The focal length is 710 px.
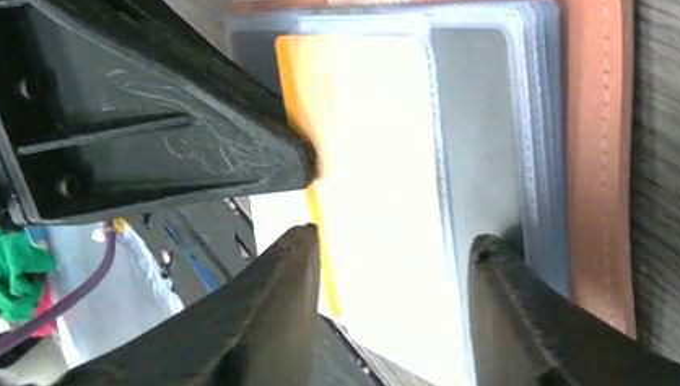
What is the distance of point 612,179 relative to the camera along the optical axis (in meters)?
0.124

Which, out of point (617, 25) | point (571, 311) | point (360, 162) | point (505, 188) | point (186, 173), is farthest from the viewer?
point (186, 173)

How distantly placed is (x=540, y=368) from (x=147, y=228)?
0.367 meters

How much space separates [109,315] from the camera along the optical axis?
57.3cm

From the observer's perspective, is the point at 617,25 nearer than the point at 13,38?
Yes

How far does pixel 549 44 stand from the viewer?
0.124m

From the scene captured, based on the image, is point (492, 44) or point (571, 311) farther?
point (492, 44)

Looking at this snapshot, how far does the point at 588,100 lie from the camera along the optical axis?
0.124m

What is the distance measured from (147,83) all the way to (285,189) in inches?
1.83

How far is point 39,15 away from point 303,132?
0.076 m

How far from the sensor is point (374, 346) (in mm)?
202

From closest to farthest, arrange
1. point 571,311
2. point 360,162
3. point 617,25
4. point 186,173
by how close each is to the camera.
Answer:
1. point 571,311
2. point 617,25
3. point 360,162
4. point 186,173

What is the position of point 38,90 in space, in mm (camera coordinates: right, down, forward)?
(-83, -29, 202)

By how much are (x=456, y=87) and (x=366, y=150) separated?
4.0 centimetres

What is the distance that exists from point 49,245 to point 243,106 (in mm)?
672

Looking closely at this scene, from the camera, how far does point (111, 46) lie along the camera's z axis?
0.184 metres

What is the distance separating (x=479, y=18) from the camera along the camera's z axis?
13.0cm

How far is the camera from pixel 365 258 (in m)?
0.193

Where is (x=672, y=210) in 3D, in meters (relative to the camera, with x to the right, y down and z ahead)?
(0.059, 0.003, 0.120)

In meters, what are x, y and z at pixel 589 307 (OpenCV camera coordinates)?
(0.050, 0.022, 0.136)

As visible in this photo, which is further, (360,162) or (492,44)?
(360,162)

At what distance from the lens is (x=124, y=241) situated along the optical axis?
47.9cm
